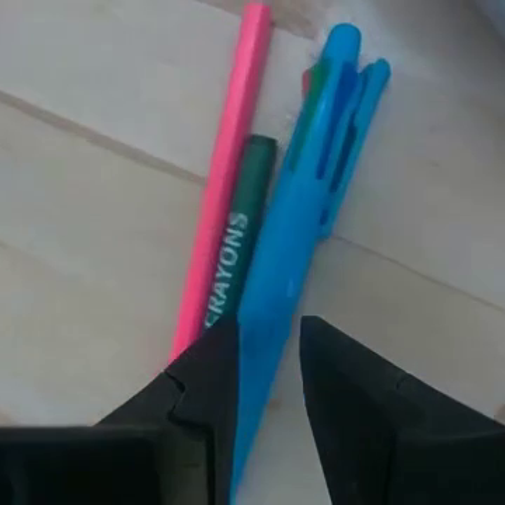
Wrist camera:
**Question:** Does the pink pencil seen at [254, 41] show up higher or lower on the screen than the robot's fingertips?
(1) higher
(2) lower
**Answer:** (1) higher

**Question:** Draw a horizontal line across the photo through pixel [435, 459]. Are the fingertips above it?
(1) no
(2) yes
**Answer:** (2) yes

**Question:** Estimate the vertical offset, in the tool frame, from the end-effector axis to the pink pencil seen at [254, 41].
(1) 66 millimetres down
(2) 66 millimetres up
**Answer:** (2) 66 millimetres up

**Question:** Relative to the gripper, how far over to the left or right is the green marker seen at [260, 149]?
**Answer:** 2 millimetres to the left.

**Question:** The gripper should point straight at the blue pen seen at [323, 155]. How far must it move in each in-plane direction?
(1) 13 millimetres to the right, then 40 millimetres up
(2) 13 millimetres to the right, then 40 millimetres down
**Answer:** (1) 13 millimetres to the right, then 40 millimetres up

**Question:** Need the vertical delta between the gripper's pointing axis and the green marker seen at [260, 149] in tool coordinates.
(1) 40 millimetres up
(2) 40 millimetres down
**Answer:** (1) 40 millimetres up

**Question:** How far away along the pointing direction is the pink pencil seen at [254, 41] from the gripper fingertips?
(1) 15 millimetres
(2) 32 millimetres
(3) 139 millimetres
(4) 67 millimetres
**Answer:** (2) 32 millimetres

